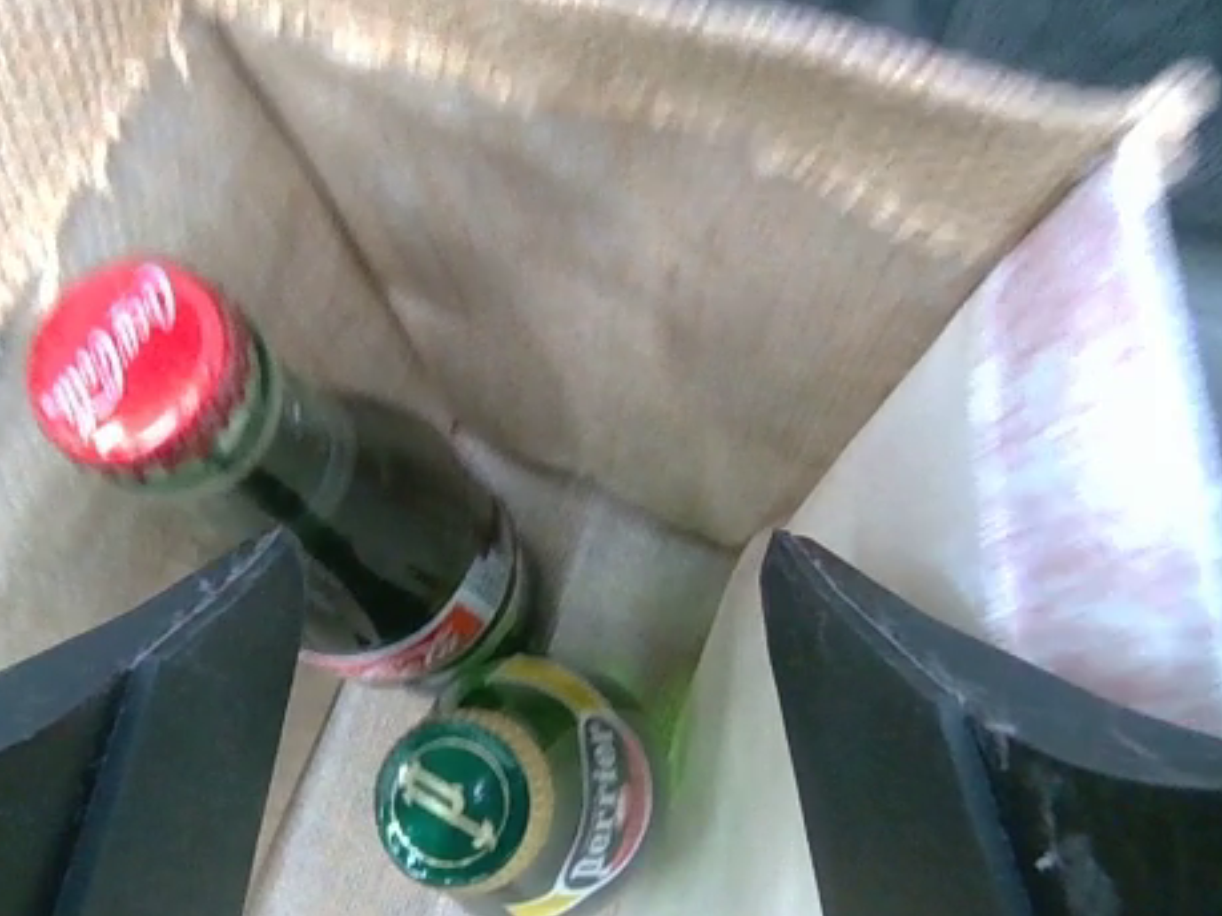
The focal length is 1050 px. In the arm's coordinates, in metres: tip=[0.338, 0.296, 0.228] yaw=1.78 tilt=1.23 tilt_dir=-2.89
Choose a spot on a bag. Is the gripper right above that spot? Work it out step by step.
Bag: pixel (640, 232)
Going straight down, the gripper lands at: (588, 664)
Error right in the image: about 0.017 m
Error up in the image: about 0.062 m
Image right, in the arm's axes = (cos(yaw), sin(yaw)) = (cos(1.78), sin(1.78)) = (-0.208, 0.978)
Image up, in the arm's axes = (-sin(yaw), cos(yaw)) = (-0.978, -0.208)
Move = error right * image right + error up * image up = 0.017 * (-0.208, 0.978) + 0.062 * (-0.978, -0.208) = (-0.064, 0.004) m
Goal = tip + move = (0.338, 0.296) + (-0.064, 0.004) = (0.274, 0.300) m
Distance to move = sqrt((-0.064)^2 + 0.004^2) = 0.064 m
Lined up (within 0.02 m)? 0.064 >= 0.02, so no
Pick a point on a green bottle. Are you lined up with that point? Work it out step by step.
Green bottle: pixel (515, 800)
Going straight down, the gripper lands at: (588, 664)
Error right in the image: about -0.005 m
Error up in the image: about -0.033 m
Image right, in the arm's axes = (cos(yaw), sin(yaw)) = (cos(1.78), sin(1.78)) = (-0.208, 0.978)
Image up, in the arm's axes = (-sin(yaw), cos(yaw)) = (-0.978, -0.208)
Move = error right * image right + error up * image up = -0.005 * (-0.208, 0.978) + (-0.033) * (-0.978, -0.208) = (0.033, 0.002) m
Goal = tip + move = (0.338, 0.296) + (0.033, 0.002) = (0.371, 0.298) m
Distance to move = sqrt(0.033^2 + 0.002^2) = 0.033 m
Lined up (within 0.02 m)? 0.033 >= 0.02, so no
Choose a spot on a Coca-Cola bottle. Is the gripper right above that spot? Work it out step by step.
Coca-Cola bottle: pixel (161, 387)
Going straight down, the gripper lands at: (588, 664)
Error right in the image: about -0.039 m
Error up in the image: about 0.012 m
Image right, in the arm's axes = (cos(yaw), sin(yaw)) = (cos(1.78), sin(1.78)) = (-0.208, 0.978)
Image up, in the arm's axes = (-sin(yaw), cos(yaw)) = (-0.978, -0.208)
Move = error right * image right + error up * image up = -0.039 * (-0.208, 0.978) + 0.012 * (-0.978, -0.208) = (-0.004, -0.041) m
Goal = tip + move = (0.338, 0.296) + (-0.004, -0.041) = (0.334, 0.255) m
Distance to move = sqrt((-0.004)^2 + (-0.041)^2) = 0.041 m
Lined up (within 0.02 m)? 0.041 >= 0.02, so no
